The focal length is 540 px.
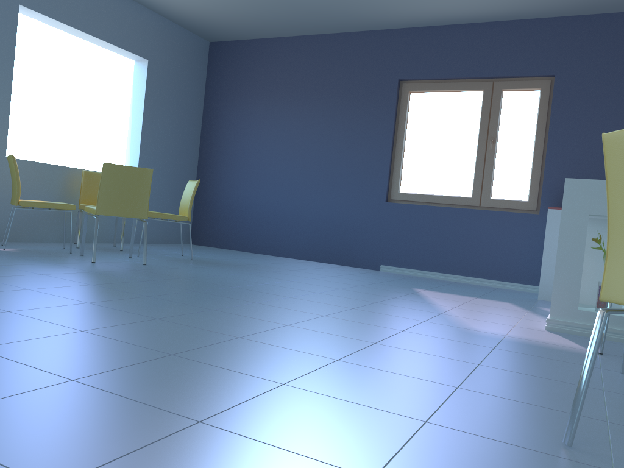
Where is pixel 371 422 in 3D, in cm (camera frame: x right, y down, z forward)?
(14, 43, 123)

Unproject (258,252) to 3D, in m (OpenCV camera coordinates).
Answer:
(-0.62, 0.22, 6.25)

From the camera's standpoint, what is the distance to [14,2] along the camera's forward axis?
443 cm

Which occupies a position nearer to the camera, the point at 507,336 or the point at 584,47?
the point at 507,336

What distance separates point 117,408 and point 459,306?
8.59 ft

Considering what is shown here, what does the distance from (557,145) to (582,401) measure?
13.6 ft

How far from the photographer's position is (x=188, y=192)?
4.82 metres

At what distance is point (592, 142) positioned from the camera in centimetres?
472

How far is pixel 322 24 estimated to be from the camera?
5650mm

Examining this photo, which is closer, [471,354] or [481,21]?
[471,354]

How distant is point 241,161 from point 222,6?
5.63 feet

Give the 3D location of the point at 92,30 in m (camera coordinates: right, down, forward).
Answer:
(-2.08, -1.93, 5.13)

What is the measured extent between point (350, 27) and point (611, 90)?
101 inches

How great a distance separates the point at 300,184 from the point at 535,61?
263 centimetres

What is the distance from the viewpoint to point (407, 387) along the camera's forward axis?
1532 millimetres

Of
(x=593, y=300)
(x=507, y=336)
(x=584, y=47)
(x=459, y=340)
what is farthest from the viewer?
(x=584, y=47)

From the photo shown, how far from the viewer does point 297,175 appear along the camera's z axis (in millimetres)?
6048

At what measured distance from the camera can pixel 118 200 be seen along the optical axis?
150 inches

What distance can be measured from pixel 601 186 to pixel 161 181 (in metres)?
4.68

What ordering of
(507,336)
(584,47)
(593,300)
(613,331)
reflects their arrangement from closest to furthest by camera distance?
(507,336)
(613,331)
(593,300)
(584,47)

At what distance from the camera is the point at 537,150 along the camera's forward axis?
496 cm

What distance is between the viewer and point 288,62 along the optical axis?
6134mm

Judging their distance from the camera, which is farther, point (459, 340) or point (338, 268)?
point (338, 268)
